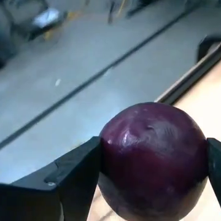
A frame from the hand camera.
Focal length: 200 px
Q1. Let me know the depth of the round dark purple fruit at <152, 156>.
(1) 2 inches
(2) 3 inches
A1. (2) 3 inches

